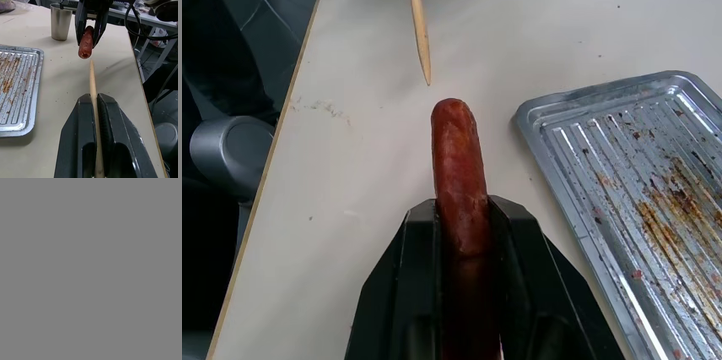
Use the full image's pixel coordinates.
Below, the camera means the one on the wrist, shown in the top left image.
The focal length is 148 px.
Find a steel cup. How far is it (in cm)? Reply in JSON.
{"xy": [60, 21], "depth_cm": 39.2}
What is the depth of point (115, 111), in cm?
7.3
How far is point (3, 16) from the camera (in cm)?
49.5
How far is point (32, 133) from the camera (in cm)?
18.4
